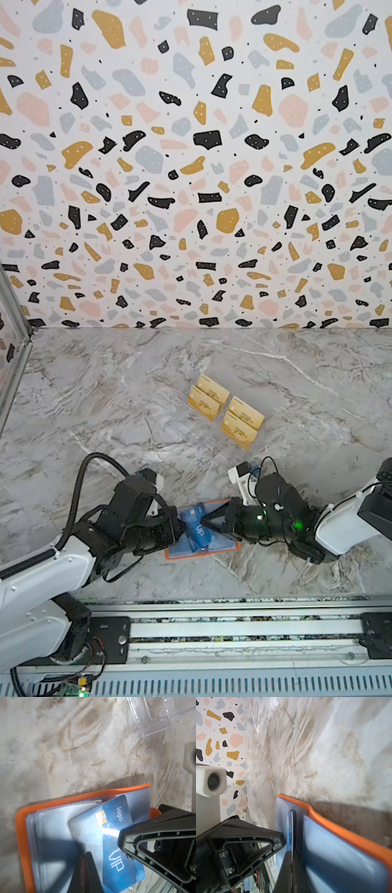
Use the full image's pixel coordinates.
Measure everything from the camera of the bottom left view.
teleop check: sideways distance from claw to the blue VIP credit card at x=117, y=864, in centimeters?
It comes to 3.0 centimeters to the right.
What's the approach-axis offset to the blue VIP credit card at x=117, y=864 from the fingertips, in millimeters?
7 millimeters ahead.
